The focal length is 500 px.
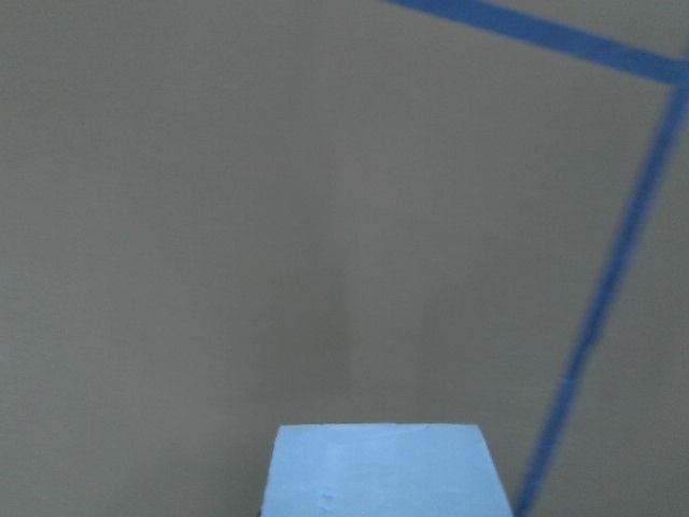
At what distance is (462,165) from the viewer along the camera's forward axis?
212 mm

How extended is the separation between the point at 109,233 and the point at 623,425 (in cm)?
25.3

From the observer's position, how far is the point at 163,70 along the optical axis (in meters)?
0.20

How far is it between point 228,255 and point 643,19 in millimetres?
199

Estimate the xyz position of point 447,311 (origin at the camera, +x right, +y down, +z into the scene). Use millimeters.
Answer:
(45, 23, 220)

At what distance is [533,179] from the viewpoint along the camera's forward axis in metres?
0.21

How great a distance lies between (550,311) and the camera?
225 millimetres

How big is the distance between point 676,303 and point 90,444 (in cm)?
27.5

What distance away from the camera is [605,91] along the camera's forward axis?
0.685 ft

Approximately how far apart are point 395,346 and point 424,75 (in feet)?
0.38

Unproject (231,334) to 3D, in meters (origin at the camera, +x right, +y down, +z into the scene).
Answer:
(-0.048, 0.032, 0.215)

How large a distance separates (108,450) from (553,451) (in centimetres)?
20.6

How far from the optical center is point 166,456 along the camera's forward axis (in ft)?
0.73

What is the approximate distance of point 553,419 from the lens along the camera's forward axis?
23.6cm

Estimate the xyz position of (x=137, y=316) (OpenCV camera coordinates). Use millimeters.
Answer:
(-88, 24, 212)

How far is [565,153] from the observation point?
0.704 feet

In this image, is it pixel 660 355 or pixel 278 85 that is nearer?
pixel 278 85

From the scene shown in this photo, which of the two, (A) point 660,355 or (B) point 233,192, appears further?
(A) point 660,355

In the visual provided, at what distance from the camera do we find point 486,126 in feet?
0.68

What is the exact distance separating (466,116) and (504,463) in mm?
161
